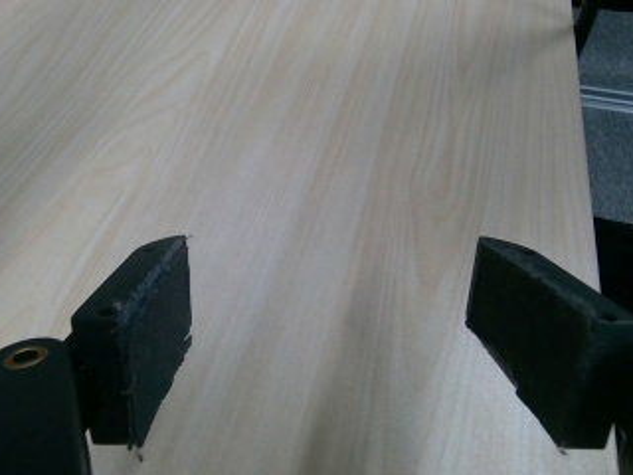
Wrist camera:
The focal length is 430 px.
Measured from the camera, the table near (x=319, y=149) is nine inches away.
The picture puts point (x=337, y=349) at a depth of seven inches.
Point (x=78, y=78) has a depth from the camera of eleven inches.
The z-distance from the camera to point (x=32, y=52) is twelve inches.
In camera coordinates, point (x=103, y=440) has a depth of three inches.
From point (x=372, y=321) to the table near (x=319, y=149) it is four inches.
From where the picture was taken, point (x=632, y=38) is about fifty-seven inches away.
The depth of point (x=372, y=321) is seven inches.
